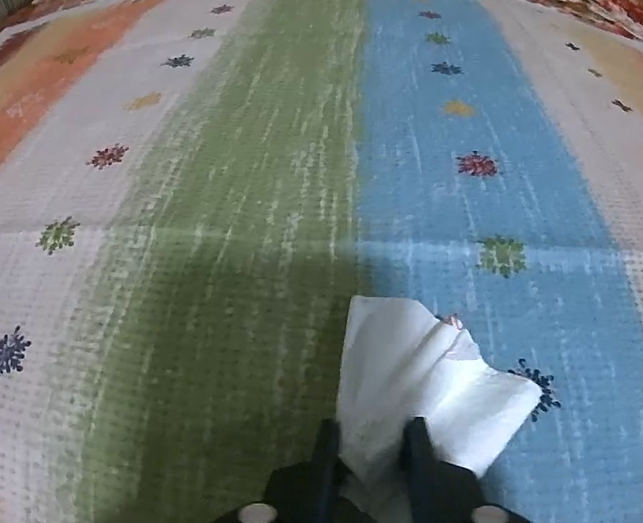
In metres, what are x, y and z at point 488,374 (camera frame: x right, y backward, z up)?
(0.051, -0.123, -0.034)

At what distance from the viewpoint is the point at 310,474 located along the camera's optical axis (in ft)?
0.287

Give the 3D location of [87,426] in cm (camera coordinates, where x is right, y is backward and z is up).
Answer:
(-7.7, -12.0, -4.9)

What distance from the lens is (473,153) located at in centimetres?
21.0

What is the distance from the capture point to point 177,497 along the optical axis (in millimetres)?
107

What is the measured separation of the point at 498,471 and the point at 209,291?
4.49 inches

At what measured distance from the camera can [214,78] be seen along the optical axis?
26.4 cm

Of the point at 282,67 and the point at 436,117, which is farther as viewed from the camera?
the point at 282,67

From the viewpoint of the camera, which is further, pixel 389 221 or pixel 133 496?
pixel 389 221

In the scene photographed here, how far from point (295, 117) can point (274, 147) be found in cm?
2.9

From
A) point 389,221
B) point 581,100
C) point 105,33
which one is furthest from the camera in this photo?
point 105,33

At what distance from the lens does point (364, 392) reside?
122 mm

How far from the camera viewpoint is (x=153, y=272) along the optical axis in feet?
0.524

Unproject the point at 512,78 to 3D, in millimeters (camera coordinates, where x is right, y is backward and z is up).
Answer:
(132, -276, 138)

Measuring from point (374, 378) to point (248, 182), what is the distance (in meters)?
0.109

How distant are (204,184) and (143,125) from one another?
77 millimetres

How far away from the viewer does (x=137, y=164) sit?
0.674 feet

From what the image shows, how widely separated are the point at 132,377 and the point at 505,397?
4.65 inches

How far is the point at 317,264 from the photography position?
162 millimetres

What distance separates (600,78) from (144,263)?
1.239 feet

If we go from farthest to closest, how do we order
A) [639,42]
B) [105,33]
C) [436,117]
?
[639,42], [105,33], [436,117]

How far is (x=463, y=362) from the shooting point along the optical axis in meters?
0.123

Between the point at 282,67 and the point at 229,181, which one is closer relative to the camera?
the point at 229,181
